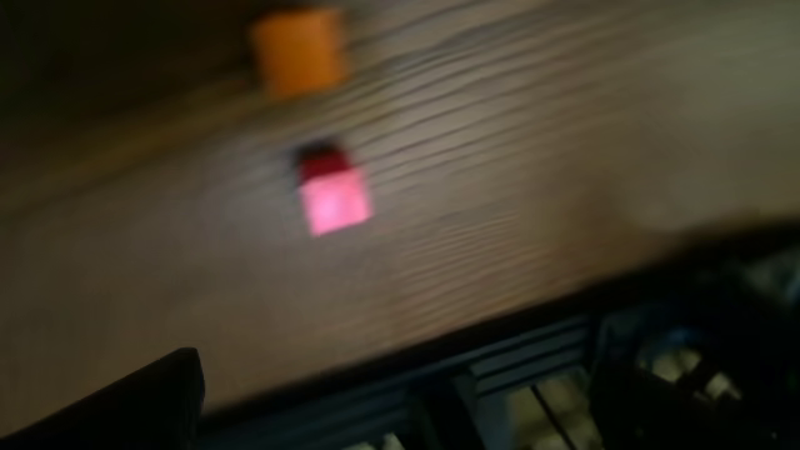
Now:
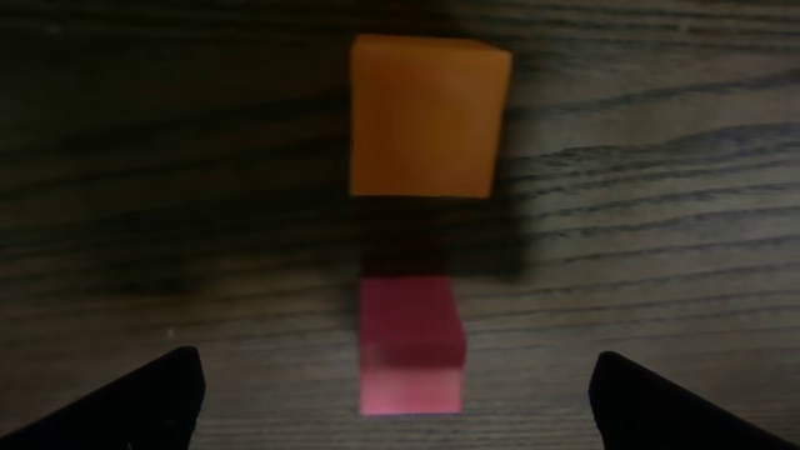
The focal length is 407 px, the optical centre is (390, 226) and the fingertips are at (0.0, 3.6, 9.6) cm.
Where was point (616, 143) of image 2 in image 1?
[415, 48]
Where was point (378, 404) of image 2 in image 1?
[320, 209]
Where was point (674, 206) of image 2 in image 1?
[463, 77]
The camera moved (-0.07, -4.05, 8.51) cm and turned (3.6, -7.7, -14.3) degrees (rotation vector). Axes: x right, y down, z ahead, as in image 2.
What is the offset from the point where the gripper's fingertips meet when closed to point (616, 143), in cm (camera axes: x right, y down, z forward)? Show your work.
Same point in image 1: (415, 48)
Lens distortion: small
With the camera's turn undone = (415, 48) rotated by (-3.6, 7.7, 14.3) degrees = (509, 92)
Parallax in x = 509 - 616 = -107 px
Pixels from centre = 509 - 390 = 119 px
Depth = (focal length × move right - pixels from centre × move ahead) / parallax = (407 × (-0.07) - 119 × 8.51) / (-107) = (-28.49 - 1012.69) / (-107) = -1041.18 / (-107) = 9.7 cm
Right of the camera = (x - centre x) × depth / focal length = (616 - 390) × 9.7 / 407 = 5.4 cm
Down from the camera = (y - centre y) × depth / focal length = (143 - 226) × 9.7 / 407 = -2.0 cm
From the fingertips = (right, down, depth) - fingertips = (5.4, -2.0, 9.7) - (0.0, 3.6, 9.6) = (5.4, -5.6, 0.1) cm
Is that point where the fingertips would close? no
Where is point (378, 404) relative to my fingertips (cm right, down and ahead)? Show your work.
Same point in image 1: (320, 209)
Lens distortion: small
With the camera's turn undone = (320, 209) rotated by (-3.6, 7.7, 14.3) degrees = (378, 225)
Parallax in y = 225 - 404 = -179 px
Pixels from centre = 225 - 226 = -1 px
Depth = (focal length × move down - pixels from centre × move ahead) / parallax = (407 × (-4.05) - (-1) × 8.51) / (-179) = (-1648.35 - (-8.51)) / (-179) = -1639.84 / (-179) = 9.2 cm
Right of the camera = (x - centre x) × depth / focal length = (378 - 390) × 9.2 / 407 = -0.3 cm
Down from the camera = (y - centre y) × depth / focal length = (404 - 226) × 9.2 / 407 = 4.0 cm
From the fingertips = (right, down, depth) - fingertips = (-0.3, 4.0, 9.2) - (0.0, 3.6, 9.6) = (-0.3, 0.4, -0.4) cm
Is that point where the fingertips would close? yes
